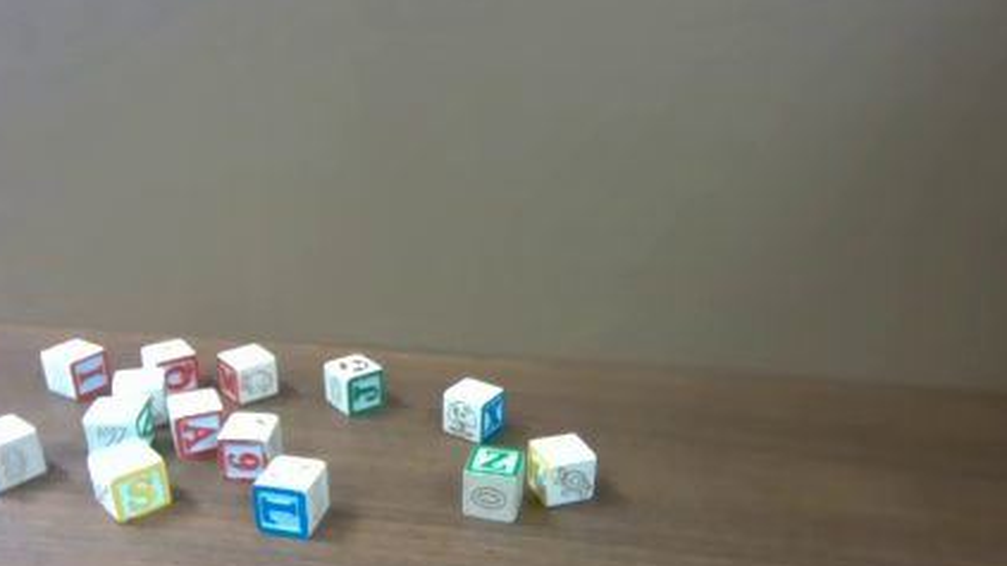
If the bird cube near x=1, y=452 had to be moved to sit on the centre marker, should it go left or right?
Right.
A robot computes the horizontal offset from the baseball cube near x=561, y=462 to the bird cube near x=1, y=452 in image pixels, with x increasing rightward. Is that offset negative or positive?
Negative.
